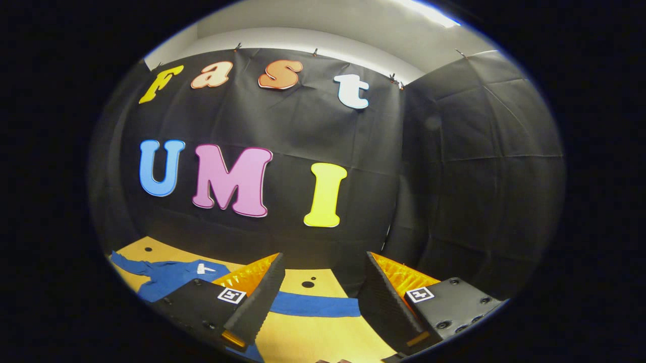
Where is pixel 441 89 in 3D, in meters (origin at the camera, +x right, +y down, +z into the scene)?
(0.677, -0.626, 0.582)

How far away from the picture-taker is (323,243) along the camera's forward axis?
705 mm

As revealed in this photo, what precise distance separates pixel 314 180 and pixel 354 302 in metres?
0.59

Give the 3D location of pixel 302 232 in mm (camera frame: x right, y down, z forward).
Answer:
(-93, 231, 675)

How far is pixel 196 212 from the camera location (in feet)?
1.80

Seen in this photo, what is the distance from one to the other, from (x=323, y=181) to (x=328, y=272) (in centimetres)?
50.9

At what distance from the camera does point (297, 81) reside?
64.3 cm

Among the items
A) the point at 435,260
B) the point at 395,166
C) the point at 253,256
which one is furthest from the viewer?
the point at 395,166

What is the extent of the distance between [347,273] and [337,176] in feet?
1.93

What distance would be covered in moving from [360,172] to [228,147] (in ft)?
1.96

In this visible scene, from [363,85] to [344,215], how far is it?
0.83 meters

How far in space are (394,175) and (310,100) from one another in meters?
0.61

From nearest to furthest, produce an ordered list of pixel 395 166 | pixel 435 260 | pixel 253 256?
pixel 435 260
pixel 253 256
pixel 395 166

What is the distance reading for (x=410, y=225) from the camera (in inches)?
27.20

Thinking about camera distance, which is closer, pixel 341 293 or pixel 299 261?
pixel 341 293

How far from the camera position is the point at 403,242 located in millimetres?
693

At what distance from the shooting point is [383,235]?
78.6 centimetres

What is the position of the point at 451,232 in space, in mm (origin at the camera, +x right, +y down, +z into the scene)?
(533, 220, 492)

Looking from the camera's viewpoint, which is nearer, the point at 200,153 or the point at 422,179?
the point at 200,153

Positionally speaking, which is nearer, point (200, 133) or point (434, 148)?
point (200, 133)

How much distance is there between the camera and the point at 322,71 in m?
0.69

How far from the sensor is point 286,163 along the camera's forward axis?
0.64 meters

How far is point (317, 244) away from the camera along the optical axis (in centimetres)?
69.9
